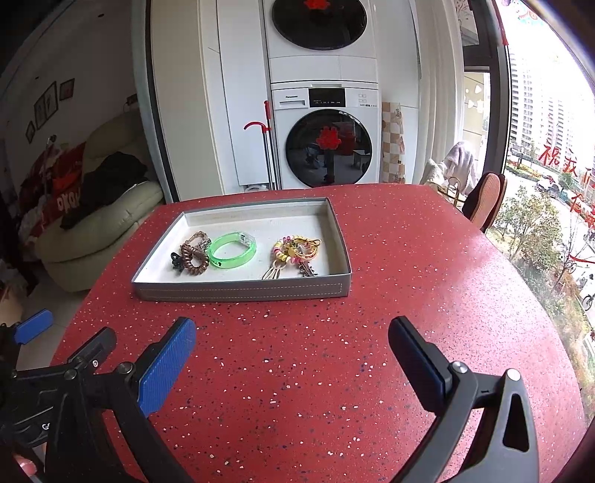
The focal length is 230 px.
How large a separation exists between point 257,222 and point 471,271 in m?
0.381

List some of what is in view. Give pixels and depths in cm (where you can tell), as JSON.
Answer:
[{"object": "green bangle", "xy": [232, 255]}, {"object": "tray", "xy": [242, 290], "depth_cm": 25.6}]

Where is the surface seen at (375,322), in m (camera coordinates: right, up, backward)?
(0.091, -0.075, -0.230)

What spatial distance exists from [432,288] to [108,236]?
3.786 feet

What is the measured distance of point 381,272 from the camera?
293 mm

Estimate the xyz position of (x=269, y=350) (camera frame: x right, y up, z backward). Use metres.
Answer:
(-0.023, -0.097, -0.217)

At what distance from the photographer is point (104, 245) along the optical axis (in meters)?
0.817

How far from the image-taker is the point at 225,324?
24.5 cm

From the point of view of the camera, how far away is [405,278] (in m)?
0.279

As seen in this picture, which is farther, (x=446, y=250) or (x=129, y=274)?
(x=129, y=274)

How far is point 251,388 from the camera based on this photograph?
0.601 ft

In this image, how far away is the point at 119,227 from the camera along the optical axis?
784 mm

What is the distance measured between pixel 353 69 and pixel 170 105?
94.0 centimetres

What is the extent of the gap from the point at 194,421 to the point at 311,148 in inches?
50.68

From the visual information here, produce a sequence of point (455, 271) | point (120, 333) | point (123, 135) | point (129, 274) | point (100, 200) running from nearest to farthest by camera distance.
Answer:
point (120, 333) → point (455, 271) → point (129, 274) → point (100, 200) → point (123, 135)

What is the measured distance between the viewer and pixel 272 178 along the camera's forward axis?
3.786 ft

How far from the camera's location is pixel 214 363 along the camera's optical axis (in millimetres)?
206

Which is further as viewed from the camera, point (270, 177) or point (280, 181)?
point (280, 181)
